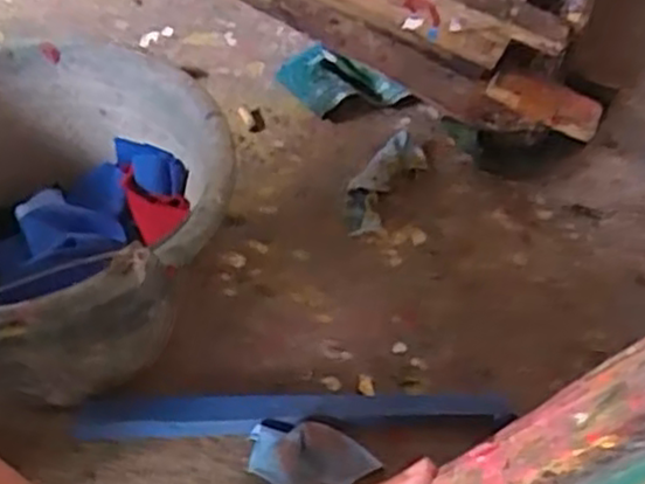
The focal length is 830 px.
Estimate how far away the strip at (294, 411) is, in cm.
56.3
